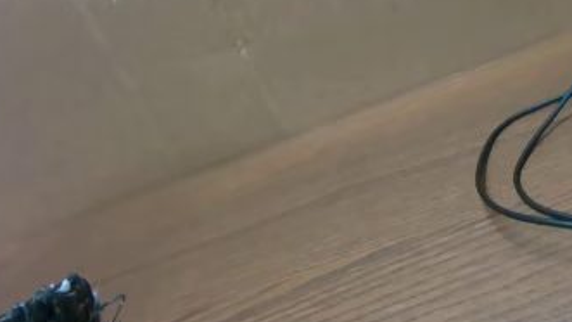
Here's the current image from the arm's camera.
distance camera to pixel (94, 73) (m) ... 0.683
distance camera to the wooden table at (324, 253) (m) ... 0.452
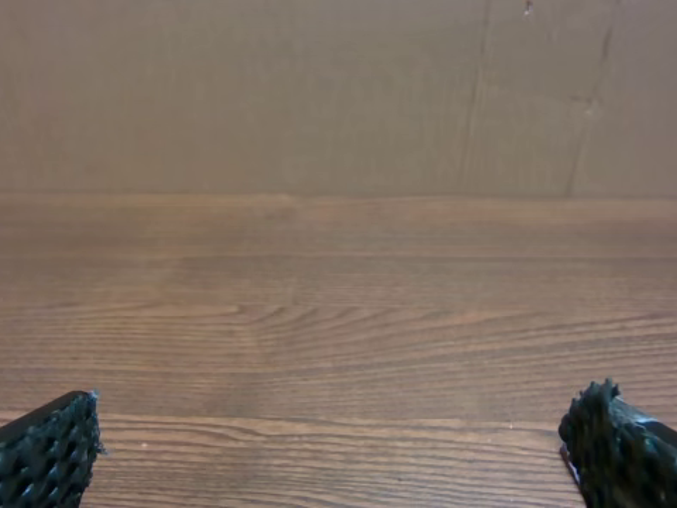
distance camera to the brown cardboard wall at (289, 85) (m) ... 0.561
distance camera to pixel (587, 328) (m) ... 0.387
